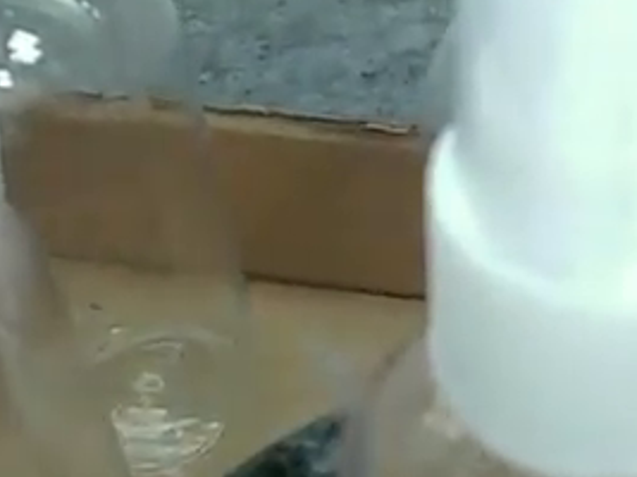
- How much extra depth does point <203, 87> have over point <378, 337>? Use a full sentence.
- How much farther point <203, 87> is than point <378, 337> from the camera: 63 millimetres.
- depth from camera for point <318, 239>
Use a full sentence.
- From where the picture was taken, point <318, 239> is about 208 millimetres away.
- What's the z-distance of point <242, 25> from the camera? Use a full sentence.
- The image puts point <242, 25> at a depth of 288 millimetres.
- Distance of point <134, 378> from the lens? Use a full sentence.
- The estimated depth of point <134, 378> from the camera is 206 millimetres.
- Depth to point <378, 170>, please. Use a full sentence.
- The range from the camera to point <378, 170> is 194 millimetres.
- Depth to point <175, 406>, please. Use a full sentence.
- The z-distance from the camera to point <175, 406> is 202 millimetres.
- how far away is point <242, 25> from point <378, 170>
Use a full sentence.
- Between point <378, 170> and point <242, 25>, the distance is 109 millimetres.
